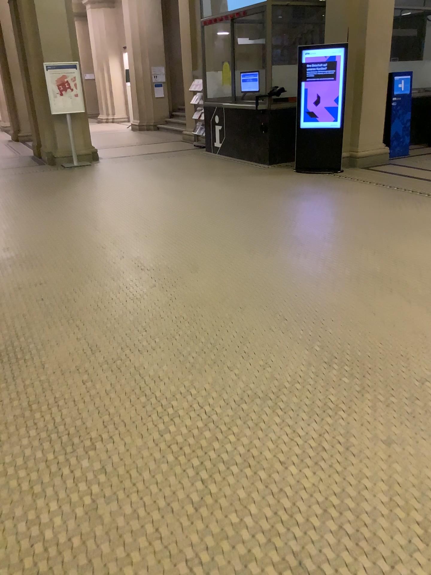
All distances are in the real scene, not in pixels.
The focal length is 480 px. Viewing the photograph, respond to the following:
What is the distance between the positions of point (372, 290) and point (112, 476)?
226 cm

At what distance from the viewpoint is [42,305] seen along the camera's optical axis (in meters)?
3.40

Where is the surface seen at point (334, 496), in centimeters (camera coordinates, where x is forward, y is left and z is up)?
(175, -44, -79)

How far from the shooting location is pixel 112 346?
2.84 metres

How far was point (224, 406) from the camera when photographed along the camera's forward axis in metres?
2.26

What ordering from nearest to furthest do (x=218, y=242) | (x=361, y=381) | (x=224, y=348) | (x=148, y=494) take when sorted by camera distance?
(x=148, y=494)
(x=361, y=381)
(x=224, y=348)
(x=218, y=242)

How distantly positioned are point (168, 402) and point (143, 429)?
0.21 m

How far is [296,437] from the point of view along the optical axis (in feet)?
6.69

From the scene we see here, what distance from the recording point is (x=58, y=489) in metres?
1.84

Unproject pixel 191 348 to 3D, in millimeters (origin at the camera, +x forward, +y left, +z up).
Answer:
(2783, 139, -391)

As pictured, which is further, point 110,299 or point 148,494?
point 110,299

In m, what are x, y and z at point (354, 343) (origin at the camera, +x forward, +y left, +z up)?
(2.73, -0.80, -0.36)

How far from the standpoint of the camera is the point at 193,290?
353cm

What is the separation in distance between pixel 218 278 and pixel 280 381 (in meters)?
1.42

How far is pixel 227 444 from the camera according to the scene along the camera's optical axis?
202cm

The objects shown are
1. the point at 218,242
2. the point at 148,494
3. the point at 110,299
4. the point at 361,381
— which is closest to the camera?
the point at 148,494

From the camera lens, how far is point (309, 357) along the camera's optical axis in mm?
2619

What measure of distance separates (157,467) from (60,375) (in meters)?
0.92

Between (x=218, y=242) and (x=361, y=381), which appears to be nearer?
(x=361, y=381)

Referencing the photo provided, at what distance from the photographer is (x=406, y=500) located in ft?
5.64

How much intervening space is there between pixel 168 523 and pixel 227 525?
205mm

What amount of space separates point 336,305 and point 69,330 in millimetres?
1755

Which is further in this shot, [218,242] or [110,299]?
[218,242]
